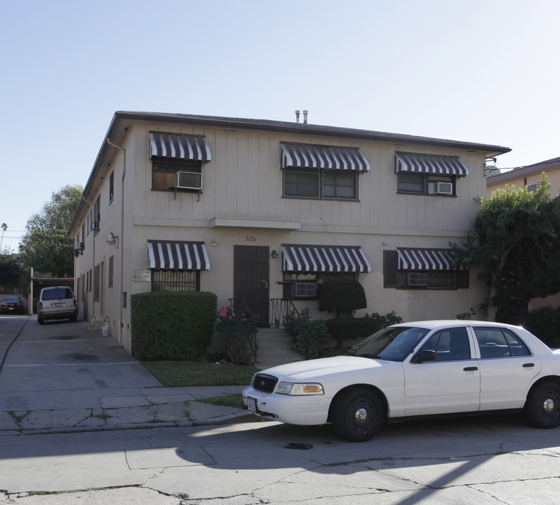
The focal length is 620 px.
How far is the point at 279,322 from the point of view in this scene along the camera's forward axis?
1614 centimetres

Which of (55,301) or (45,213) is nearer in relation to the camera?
(55,301)

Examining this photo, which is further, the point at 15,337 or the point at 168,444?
the point at 15,337

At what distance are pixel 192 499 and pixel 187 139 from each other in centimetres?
1126

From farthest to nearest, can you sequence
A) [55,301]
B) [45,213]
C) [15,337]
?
[45,213] → [55,301] → [15,337]

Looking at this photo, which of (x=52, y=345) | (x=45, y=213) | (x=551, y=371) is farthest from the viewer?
(x=45, y=213)

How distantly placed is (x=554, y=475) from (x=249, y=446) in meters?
3.53

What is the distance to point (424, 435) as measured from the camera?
27.6 ft

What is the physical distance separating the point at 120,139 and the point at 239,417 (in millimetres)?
9882

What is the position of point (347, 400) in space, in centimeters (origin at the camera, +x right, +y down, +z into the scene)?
(86, 187, 781)

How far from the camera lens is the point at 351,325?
50.0 ft

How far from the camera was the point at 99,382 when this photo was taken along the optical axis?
37.9 feet

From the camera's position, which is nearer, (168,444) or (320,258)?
(168,444)

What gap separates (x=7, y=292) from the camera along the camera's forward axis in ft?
216

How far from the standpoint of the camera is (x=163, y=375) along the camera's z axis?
1209 cm

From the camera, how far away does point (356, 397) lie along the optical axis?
7.86 m

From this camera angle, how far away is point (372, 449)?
24.8 feet

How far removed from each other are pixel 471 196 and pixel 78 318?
20.9 metres

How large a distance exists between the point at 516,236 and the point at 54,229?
4748cm

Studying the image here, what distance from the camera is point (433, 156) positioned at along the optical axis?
17703 millimetres

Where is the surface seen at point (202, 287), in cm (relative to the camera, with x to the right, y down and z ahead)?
(-196, 90, 1559)

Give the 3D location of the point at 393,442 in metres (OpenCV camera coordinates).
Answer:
(1.47, 2.46, 7.99)

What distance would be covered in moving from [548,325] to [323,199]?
7.16 metres
